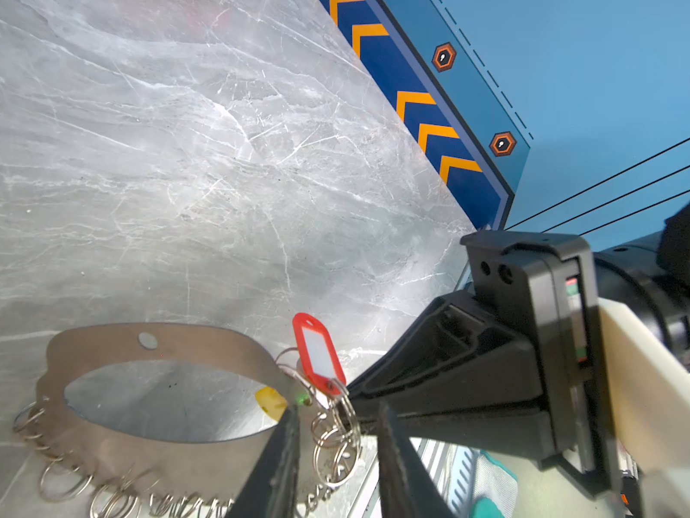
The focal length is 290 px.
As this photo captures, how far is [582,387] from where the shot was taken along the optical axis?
11.6 cm

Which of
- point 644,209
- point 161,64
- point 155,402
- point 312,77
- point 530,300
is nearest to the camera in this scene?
point 530,300

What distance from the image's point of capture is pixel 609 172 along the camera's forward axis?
515mm

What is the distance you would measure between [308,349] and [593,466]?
127 millimetres

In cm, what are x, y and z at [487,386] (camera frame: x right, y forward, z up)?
(5.3, 11.0, -4.4)

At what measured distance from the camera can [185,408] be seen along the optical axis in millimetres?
209

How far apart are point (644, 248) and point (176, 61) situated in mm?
421

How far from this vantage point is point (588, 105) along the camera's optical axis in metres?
0.49

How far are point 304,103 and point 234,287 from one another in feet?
0.95

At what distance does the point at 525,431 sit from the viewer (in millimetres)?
111

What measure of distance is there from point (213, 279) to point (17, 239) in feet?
0.41

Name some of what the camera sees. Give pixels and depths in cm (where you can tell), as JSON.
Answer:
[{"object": "flat brownish-grey oval band", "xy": [186, 341]}, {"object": "red key", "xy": [318, 354], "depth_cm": 13.6}]

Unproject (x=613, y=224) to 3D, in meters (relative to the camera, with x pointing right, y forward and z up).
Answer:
(0.494, 0.544, 0.060)

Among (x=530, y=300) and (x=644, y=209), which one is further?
(x=644, y=209)

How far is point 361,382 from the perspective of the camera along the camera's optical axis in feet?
0.46

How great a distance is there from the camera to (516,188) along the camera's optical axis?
0.60m

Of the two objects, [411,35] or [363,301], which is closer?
[363,301]

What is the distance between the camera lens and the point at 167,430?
19.9 centimetres
